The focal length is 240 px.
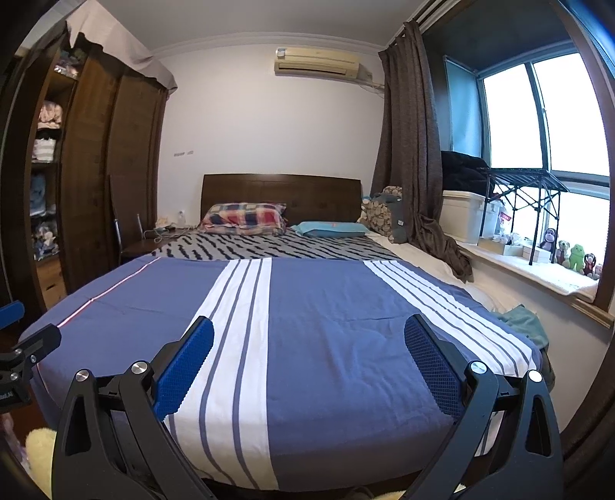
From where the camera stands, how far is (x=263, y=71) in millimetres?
1818

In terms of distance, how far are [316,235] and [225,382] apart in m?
1.47

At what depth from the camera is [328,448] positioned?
0.27m

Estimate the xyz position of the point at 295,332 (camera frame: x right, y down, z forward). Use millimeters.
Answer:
(-27, 181, 519)

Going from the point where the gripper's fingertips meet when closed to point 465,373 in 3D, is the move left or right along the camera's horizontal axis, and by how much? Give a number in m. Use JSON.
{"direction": "right", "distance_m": 0.057}

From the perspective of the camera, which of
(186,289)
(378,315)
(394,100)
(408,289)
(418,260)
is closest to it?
(378,315)

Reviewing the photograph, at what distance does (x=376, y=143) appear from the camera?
82.36 inches

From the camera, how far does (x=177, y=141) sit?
1.92 metres

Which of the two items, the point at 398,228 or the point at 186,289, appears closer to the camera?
the point at 186,289

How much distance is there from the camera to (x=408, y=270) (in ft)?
3.45

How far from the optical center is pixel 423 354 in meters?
0.09

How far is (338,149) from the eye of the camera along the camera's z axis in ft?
6.84

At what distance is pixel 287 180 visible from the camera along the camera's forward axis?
206.1 cm

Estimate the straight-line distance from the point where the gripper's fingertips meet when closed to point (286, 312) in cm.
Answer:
50.6

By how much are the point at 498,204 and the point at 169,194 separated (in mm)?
2791

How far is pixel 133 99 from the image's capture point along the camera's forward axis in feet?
4.15

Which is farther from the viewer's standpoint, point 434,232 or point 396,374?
point 434,232

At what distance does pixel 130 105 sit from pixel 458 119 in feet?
9.08

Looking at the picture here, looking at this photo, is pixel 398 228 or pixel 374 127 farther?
pixel 374 127

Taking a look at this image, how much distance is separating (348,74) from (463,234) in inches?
71.03

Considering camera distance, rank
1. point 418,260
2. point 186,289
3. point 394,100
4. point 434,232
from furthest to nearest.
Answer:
1. point 394,100
2. point 434,232
3. point 418,260
4. point 186,289

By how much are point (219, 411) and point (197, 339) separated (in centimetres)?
28.8

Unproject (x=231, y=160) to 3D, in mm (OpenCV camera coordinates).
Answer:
(-699, -869, 2023)

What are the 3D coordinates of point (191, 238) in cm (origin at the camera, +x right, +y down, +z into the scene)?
(-81.6, -10.5, 154.1)

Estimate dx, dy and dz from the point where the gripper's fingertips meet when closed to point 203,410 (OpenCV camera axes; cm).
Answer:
(-15.9, 20.4, 14.9)

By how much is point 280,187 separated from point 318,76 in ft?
3.97

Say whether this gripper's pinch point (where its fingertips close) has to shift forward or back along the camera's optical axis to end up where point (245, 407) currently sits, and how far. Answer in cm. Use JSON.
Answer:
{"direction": "forward", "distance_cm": 16.9}
